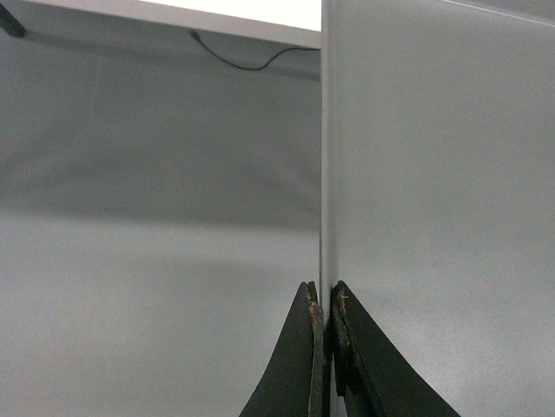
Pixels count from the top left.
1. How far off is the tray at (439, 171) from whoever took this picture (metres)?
It's 0.128 m away.
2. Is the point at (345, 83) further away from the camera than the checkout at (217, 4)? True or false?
False
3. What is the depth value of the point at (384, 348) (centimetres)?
7.2 cm or so.
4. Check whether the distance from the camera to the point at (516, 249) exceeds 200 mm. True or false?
False
